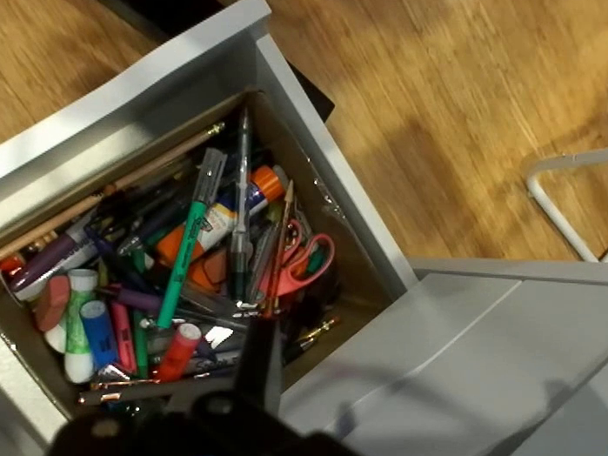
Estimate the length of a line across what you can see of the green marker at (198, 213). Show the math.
Actual size ~ 13.3 cm
Edges: (166, 327), (217, 150)
Size in the image = sqrt((217 - 166)**2 + (327 - 150)**2) = 184 px
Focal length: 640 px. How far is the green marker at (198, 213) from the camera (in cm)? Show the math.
Distance = focal length * actual size / size in the image = 640 * 13.3 / 184 = 46.3 cm
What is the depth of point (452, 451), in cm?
25.3
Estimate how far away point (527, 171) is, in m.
1.083
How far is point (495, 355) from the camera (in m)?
0.306
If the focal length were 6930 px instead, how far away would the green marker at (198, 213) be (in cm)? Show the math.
Distance = focal length * actual size / size in the image = 6930 * 13.3 / 184 = 500.9 cm
